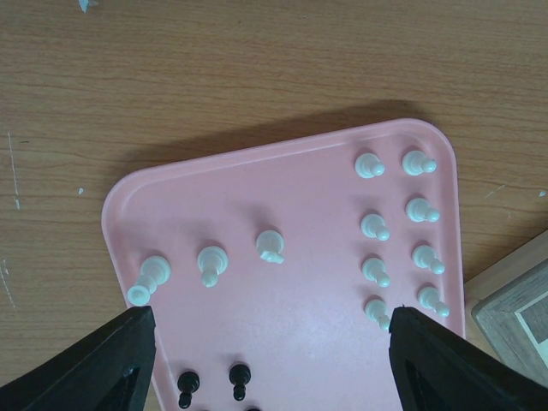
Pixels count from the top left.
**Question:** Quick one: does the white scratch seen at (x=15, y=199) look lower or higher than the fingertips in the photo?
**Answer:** higher

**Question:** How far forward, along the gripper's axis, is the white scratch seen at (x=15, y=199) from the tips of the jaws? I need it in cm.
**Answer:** approximately 11.7 cm

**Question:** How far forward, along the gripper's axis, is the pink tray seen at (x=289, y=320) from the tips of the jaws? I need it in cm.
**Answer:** approximately 10.9 cm

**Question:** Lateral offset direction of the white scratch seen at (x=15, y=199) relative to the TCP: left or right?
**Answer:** left

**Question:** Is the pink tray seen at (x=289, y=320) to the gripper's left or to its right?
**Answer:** right

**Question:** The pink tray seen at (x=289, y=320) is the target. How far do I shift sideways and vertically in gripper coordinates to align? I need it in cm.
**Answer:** 1.2 cm to the right, then 10.1 cm down

